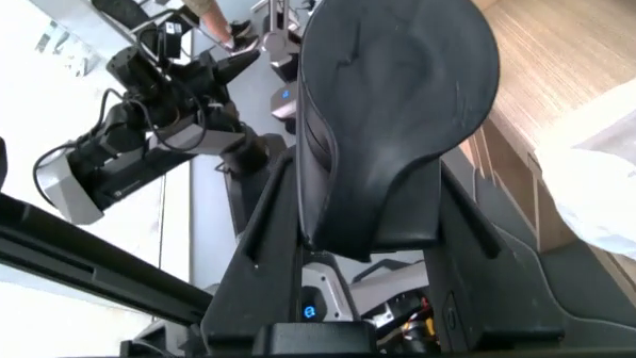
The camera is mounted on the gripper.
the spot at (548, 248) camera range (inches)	39.9
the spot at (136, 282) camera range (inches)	12.9
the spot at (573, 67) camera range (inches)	23.2
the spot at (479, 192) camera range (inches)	49.1
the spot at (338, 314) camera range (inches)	20.0
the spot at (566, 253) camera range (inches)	39.9
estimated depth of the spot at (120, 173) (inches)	23.5
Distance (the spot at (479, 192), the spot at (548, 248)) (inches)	11.8
